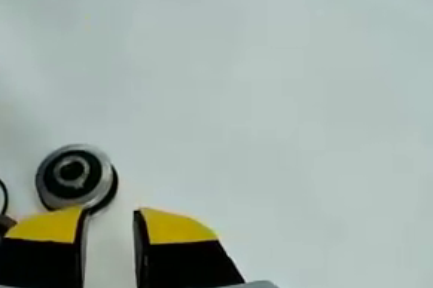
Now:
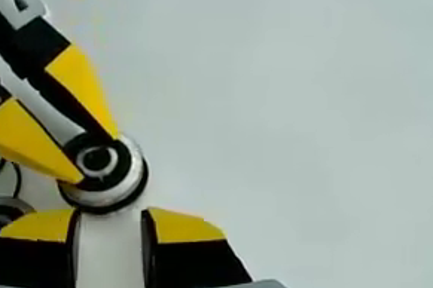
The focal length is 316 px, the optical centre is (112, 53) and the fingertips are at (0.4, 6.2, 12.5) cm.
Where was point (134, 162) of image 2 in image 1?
[105, 172]
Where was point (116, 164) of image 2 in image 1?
[89, 173]
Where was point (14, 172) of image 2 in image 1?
[1, 192]
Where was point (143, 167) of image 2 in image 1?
[113, 176]
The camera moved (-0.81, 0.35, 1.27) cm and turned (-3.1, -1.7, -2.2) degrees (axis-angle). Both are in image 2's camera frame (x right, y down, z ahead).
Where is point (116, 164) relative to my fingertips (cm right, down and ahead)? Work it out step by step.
Match in image 1: (89, 173)
Lens distortion: too large to triangulate
Estimated depth ≈ 13.4 cm
Right of the camera ≈ 0.2 cm
Down from the camera ≈ 4.9 cm
Offset = (right, down, depth) - fingertips = (0.2, 4.9, 13.4) - (0.4, 6.2, 12.5) = (-0.2, -1.3, 0.9) cm
Would closing now pinch that exact spot? maybe
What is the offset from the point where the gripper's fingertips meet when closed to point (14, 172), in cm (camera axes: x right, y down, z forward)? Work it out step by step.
Match in image 1: (1, 192)
Lens distortion: too large to triangulate
Estimated depth ≈ 15.8 cm
Right of the camera ≈ -5.4 cm
Down from the camera ≈ 6.5 cm
Offset = (right, down, depth) - fingertips = (-5.4, 6.5, 15.8) - (0.4, 6.2, 12.5) = (-5.8, 0.3, 3.3) cm
Would closing now pinch that exact spot? no
